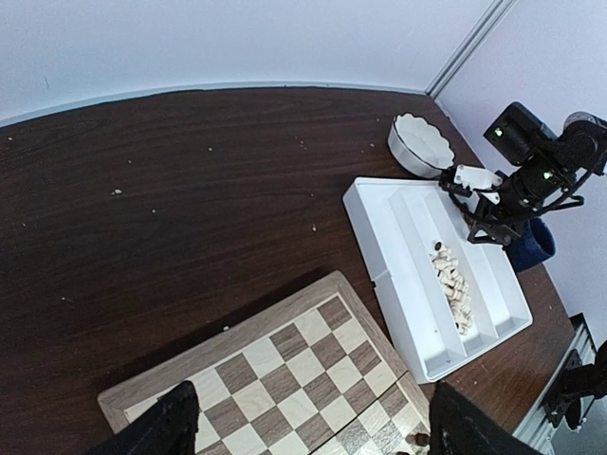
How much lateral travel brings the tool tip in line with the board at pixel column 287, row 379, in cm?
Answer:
2.5 centimeters to the left
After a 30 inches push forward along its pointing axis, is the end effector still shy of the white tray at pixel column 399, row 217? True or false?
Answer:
false
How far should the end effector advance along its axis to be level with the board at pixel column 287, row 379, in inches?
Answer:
5.5 inches
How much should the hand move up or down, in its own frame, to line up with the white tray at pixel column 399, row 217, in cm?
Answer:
7.7 centimeters down
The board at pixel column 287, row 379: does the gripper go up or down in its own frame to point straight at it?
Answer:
down
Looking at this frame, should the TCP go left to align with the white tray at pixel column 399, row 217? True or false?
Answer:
false
